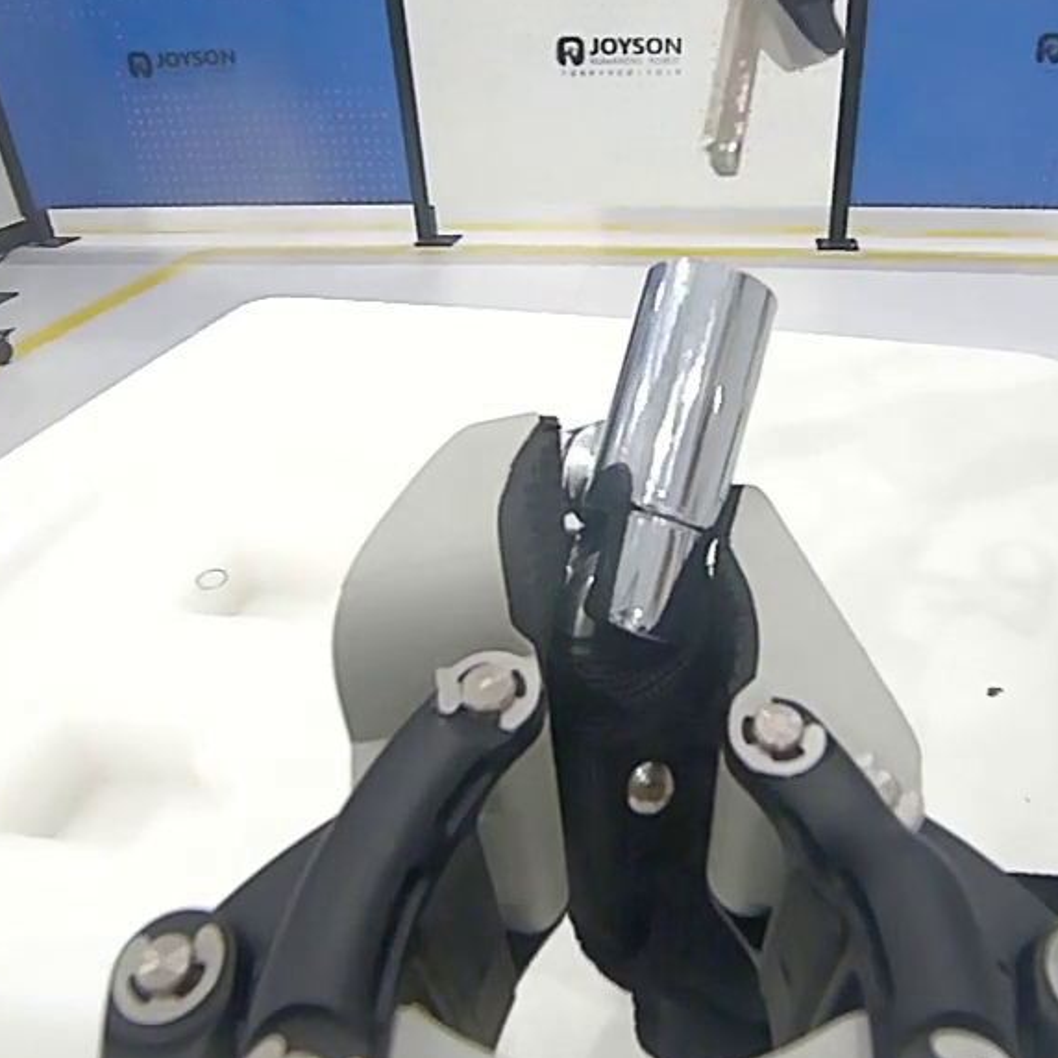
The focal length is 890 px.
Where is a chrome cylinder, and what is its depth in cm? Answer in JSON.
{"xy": [694, 359], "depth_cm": 11.8}
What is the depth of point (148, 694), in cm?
25.8
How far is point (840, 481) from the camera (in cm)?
45.3
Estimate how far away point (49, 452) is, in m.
0.447
